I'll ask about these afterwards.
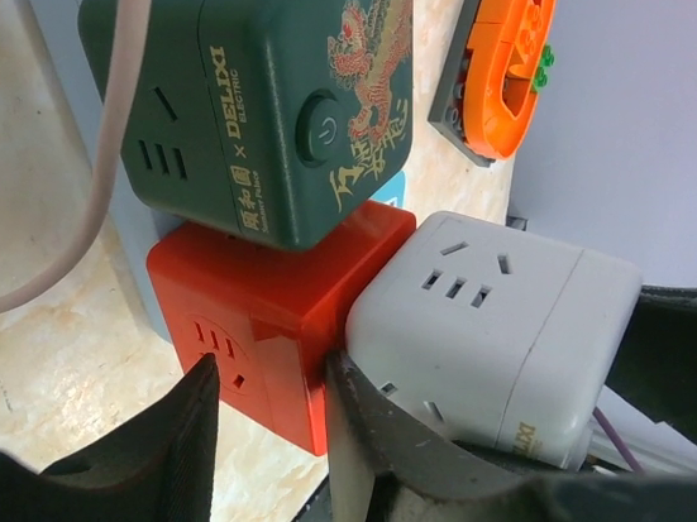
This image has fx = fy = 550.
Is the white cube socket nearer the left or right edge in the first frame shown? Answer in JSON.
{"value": "right"}
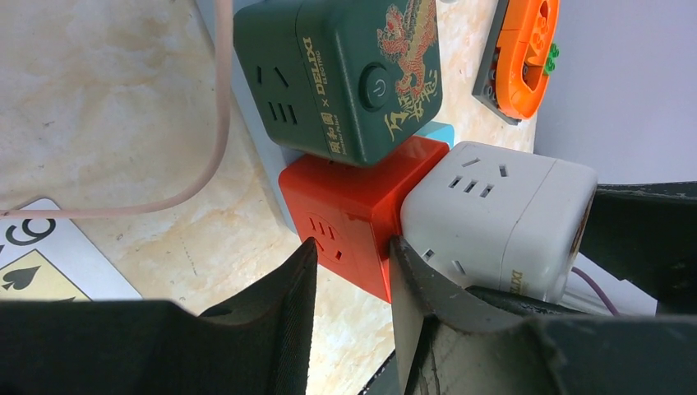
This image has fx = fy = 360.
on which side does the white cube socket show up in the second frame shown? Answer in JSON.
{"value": "right"}
